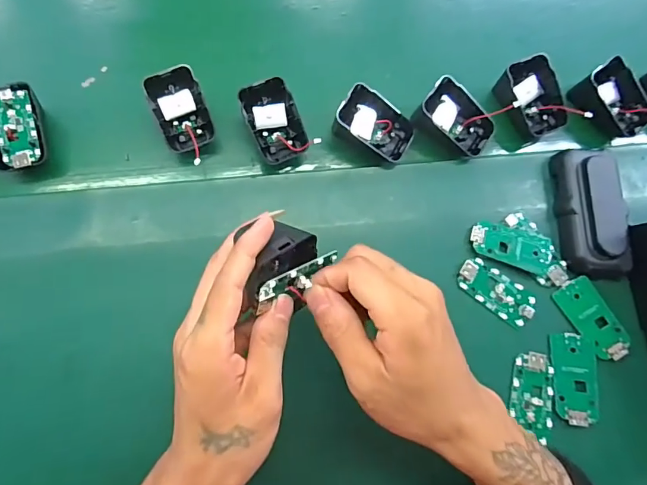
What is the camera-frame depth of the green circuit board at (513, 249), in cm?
36.7
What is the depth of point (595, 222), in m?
0.358
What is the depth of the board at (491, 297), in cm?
35.7
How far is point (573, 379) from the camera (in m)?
0.337
